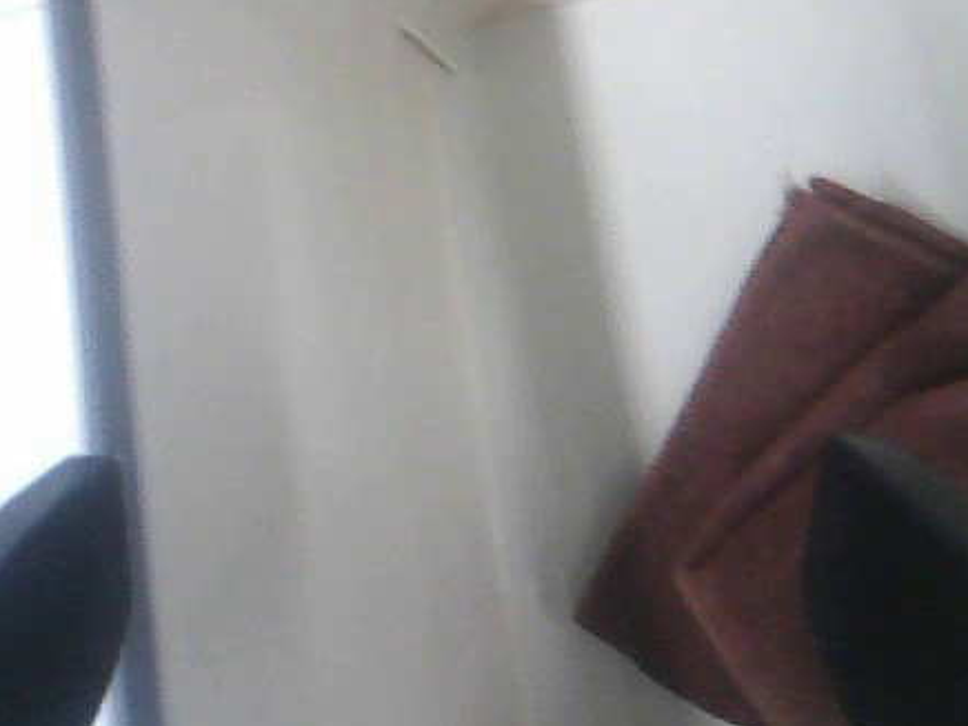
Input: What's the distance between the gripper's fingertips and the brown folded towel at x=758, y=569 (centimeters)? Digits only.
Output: 26.4
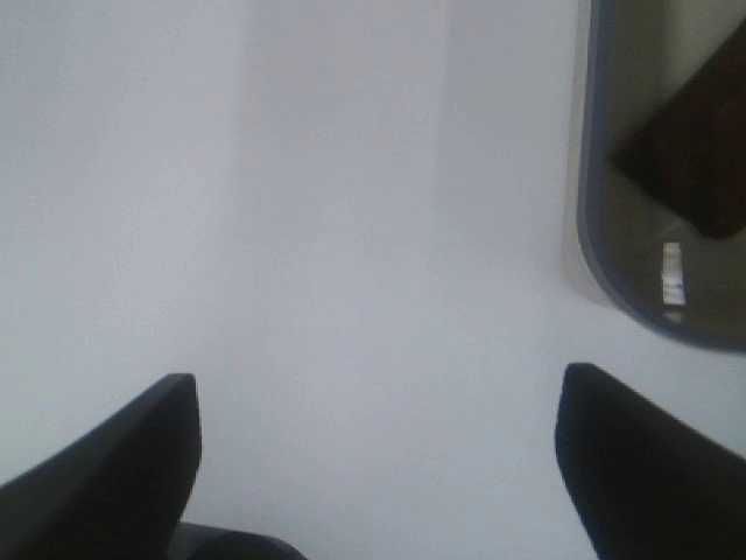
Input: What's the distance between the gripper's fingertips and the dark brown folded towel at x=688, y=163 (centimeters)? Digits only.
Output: 33.9
